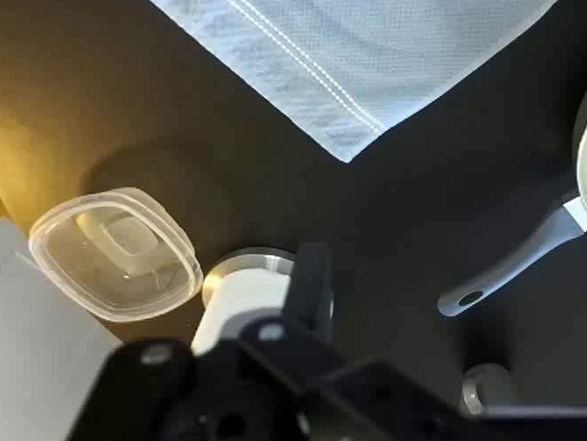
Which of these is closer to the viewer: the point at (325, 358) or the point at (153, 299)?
the point at (325, 358)
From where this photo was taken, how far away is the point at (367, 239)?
760 millimeters
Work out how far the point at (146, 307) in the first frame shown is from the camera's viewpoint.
845 millimeters
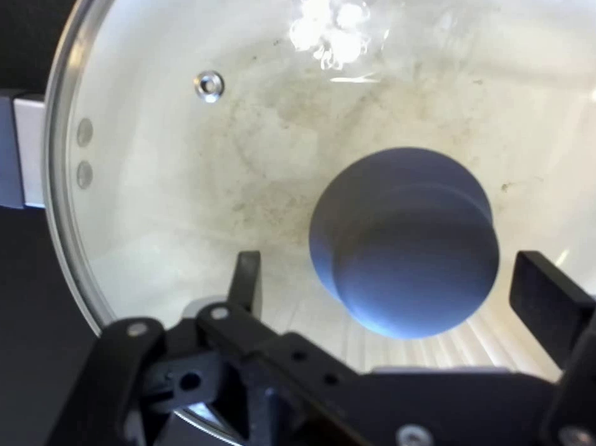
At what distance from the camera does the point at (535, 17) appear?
221 millimeters
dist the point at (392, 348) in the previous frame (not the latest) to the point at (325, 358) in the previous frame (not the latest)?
789 millimeters
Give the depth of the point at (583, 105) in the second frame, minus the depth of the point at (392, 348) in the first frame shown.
-635 millimeters
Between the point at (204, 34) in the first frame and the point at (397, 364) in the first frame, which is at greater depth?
the point at (397, 364) in the first frame
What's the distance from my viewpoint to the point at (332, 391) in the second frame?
82 millimeters
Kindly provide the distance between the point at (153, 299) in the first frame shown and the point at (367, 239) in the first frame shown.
284 millimeters
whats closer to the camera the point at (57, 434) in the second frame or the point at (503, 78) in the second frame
the point at (57, 434) in the second frame
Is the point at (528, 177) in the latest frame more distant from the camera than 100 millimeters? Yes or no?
yes
